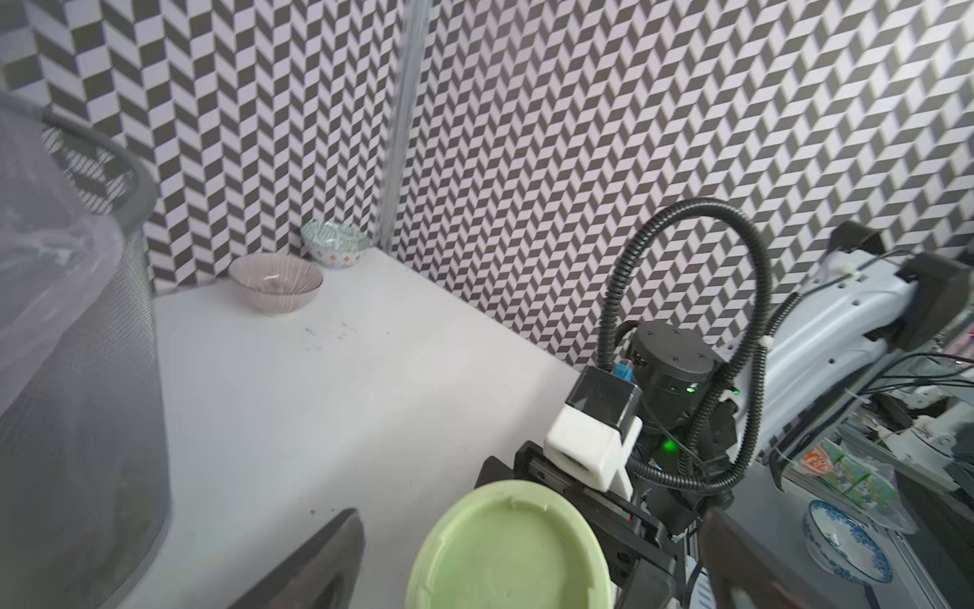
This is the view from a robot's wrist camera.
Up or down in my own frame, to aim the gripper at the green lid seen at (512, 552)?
down
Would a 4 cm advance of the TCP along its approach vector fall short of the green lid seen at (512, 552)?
no
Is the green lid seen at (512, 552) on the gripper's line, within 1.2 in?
no
